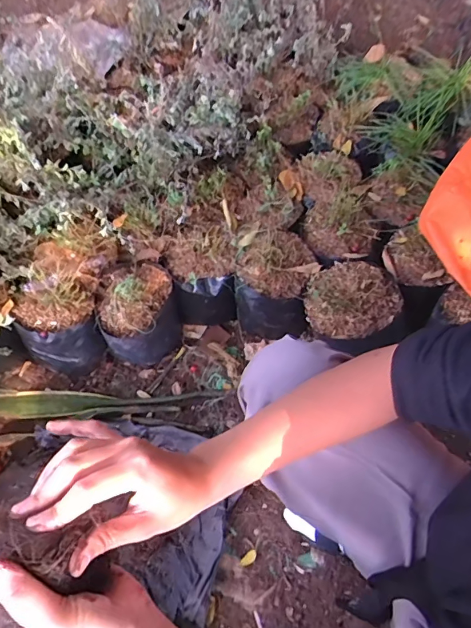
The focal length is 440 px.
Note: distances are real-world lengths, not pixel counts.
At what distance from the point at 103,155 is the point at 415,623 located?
88.3 cm

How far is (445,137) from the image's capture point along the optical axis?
2.825 ft

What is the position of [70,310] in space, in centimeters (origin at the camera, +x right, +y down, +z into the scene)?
(-28.6, -0.5, 75.7)

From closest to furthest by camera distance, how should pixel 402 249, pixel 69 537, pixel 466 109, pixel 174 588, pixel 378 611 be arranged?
1. pixel 69 537
2. pixel 378 611
3. pixel 174 588
4. pixel 402 249
5. pixel 466 109

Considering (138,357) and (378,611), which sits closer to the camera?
(378,611)

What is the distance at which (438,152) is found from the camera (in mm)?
858

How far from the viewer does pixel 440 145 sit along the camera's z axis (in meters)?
0.865

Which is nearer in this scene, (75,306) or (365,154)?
(75,306)

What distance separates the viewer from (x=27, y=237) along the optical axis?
794mm

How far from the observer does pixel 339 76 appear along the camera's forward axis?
0.958m

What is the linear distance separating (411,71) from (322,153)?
25.9 cm

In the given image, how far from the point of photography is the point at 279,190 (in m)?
0.850

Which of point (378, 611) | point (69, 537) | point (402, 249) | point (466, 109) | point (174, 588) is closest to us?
point (69, 537)

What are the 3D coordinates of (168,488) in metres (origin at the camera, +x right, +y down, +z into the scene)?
(-0.048, 0.124, 0.311)

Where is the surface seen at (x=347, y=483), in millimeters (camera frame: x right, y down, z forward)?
(111, 168, 433)

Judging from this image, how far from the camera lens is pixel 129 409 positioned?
815mm

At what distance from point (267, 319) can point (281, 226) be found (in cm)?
17.6

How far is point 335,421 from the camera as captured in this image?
1.225ft

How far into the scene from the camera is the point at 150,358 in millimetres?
858

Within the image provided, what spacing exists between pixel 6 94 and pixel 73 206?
273 mm

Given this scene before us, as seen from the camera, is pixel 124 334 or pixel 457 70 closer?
pixel 124 334

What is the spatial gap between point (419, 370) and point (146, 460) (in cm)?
22.5

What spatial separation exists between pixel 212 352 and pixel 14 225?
1.424 feet
